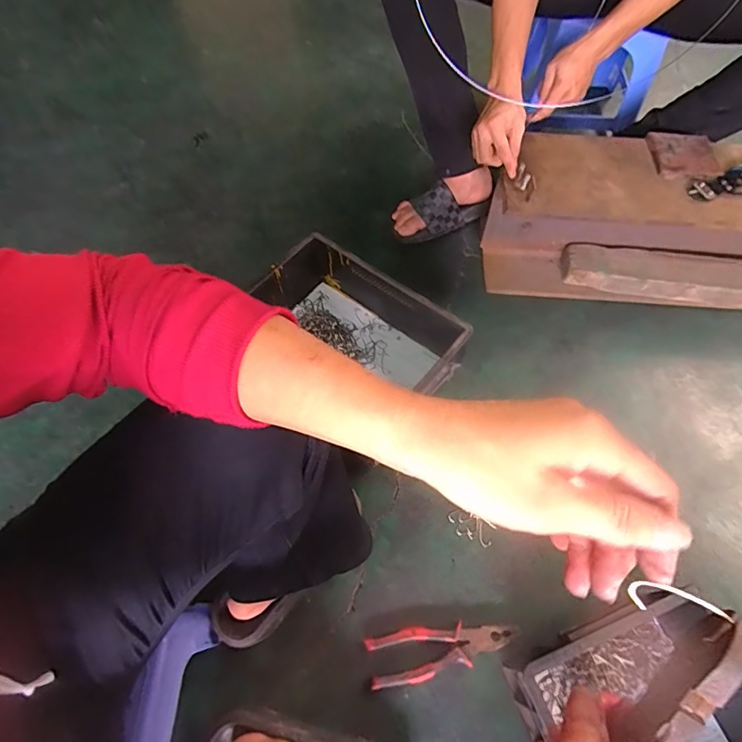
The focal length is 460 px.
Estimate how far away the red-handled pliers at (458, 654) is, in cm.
60.3
